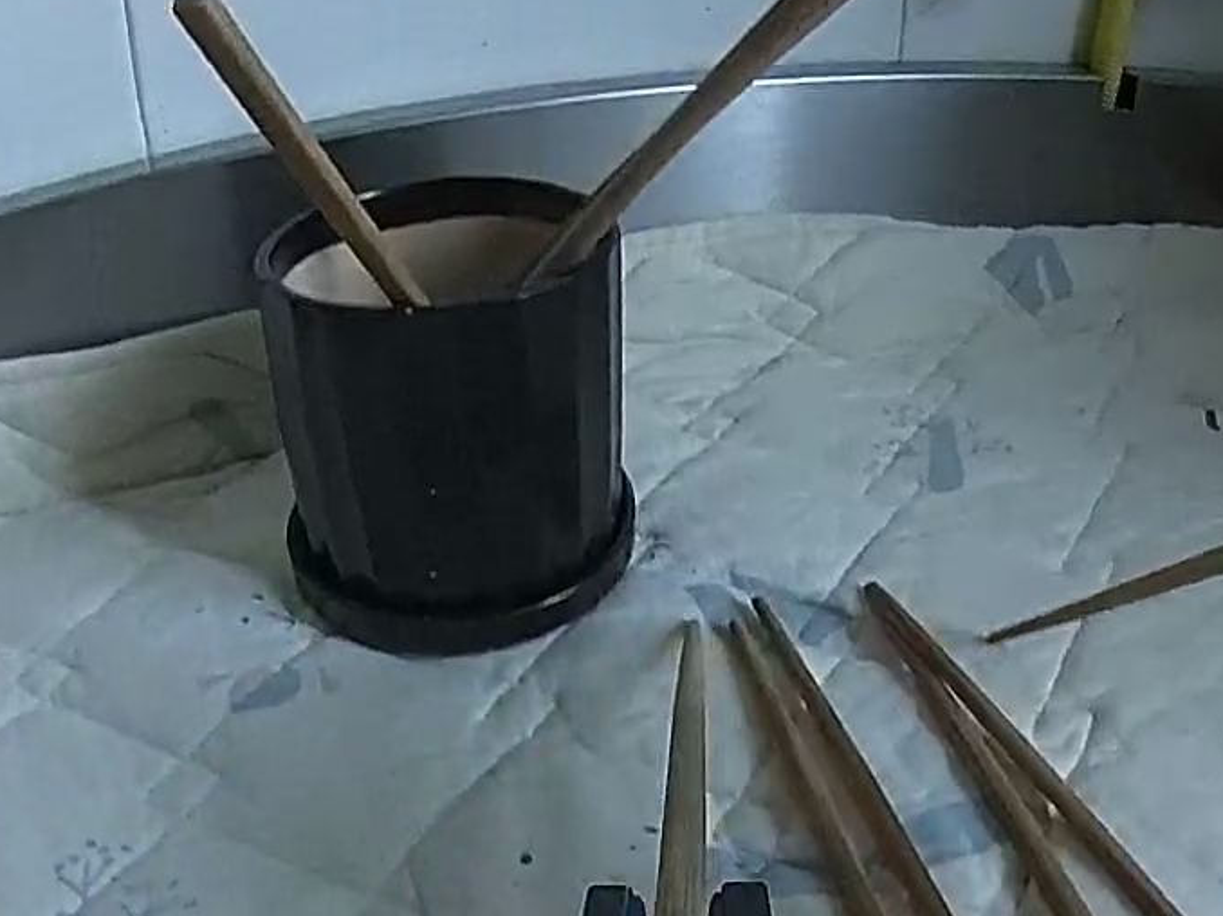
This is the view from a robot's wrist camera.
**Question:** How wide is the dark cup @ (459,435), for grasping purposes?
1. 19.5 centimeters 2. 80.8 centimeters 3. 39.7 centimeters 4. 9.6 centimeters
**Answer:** 4.

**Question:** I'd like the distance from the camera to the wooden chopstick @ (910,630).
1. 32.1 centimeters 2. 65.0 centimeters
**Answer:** 1.

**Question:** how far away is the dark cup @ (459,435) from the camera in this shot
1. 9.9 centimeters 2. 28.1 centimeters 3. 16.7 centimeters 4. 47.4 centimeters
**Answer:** 2.

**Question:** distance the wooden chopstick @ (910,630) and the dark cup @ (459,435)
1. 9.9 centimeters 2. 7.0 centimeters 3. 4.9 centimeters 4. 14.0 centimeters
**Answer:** 4.

